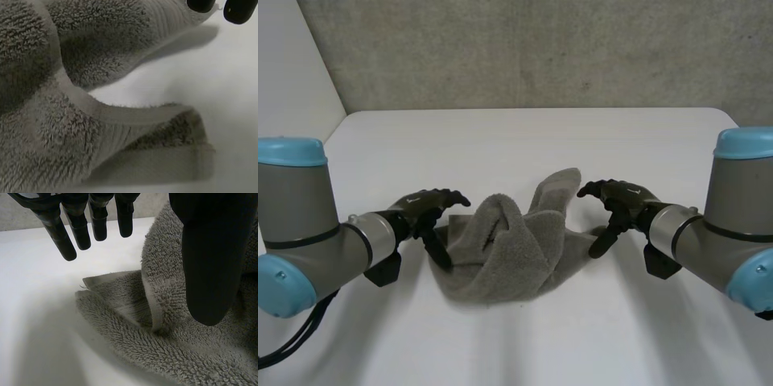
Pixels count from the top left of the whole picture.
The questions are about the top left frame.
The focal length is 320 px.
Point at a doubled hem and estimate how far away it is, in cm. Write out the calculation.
Position in the image: (169, 165)
Endpoints: (95, 171), (213, 161)
Apparent size = √((213 − 95)² + (171 − 161)²) = 118 px
True size ≈ 7.1 cm
Depth = focal length × true size ÷ apparent size = 320 × 7.1 ÷ 118 = 19.3 cm
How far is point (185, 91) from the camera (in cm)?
25.3
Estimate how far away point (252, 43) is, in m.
0.315
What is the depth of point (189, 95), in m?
0.249
